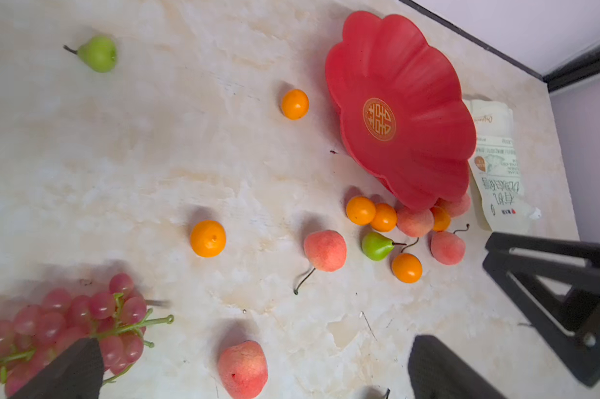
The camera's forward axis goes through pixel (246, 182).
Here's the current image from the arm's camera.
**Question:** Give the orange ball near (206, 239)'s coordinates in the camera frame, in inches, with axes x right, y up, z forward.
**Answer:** [-1.6, -2.2, 11.3]

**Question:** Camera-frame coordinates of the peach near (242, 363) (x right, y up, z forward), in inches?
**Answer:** [-0.3, -5.8, 10.6]

